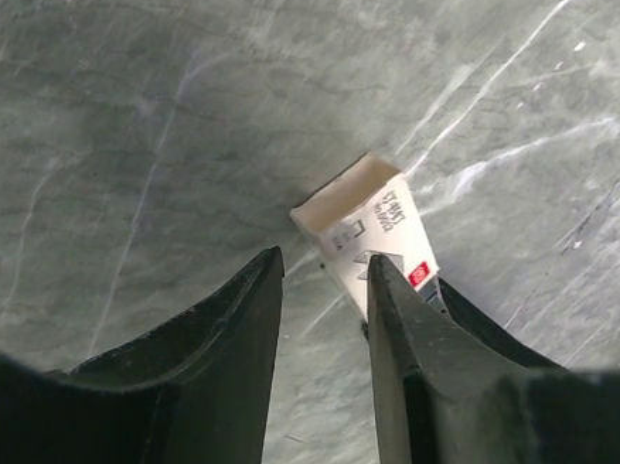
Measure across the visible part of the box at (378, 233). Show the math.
True span ≈ 3.2 cm
Endpoints: (327, 269), (415, 208)
Span in pixels = √((415 - 327)² + (269 - 208)²) = 107 px
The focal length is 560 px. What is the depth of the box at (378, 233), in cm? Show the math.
Depth = focal length × true span / span in pixels = 560 × 3.2 / 107 = 16.7 cm
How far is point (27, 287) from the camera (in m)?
0.127
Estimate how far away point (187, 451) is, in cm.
6.1
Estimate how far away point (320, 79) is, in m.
0.140
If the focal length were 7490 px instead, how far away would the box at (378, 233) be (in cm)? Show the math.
Depth = focal length × true span / span in pixels = 7490 × 3.2 / 107 = 224.0 cm
